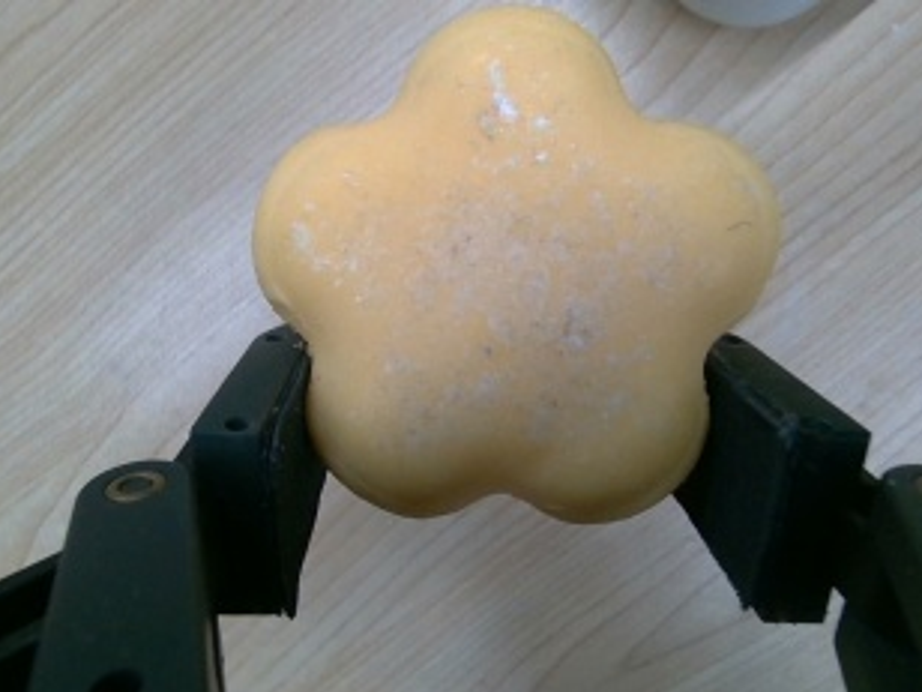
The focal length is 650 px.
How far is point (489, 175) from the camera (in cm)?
7.6
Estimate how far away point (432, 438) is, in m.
0.078
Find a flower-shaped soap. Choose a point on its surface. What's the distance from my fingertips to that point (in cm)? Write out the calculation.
Where the fingertips would meet: at (486, 371), depth ~ 11.2 cm
Flower-shaped soap: at (519, 238), depth ~ 7.6 cm
Ahead = object depth - fingertip depth = 7.6 - 11.2 = -3.6 cm
Right of the fingertips ~ 0.1 cm
Down from the fingertips ~ -1.6 cm
Straight-line distance = sqrt(ahead**2 + right**2 + down**2) = sqrt((-3.6)**2 + 0.1**2 + (-1.6)**2) = 3.9 cm
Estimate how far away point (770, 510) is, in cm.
7.3
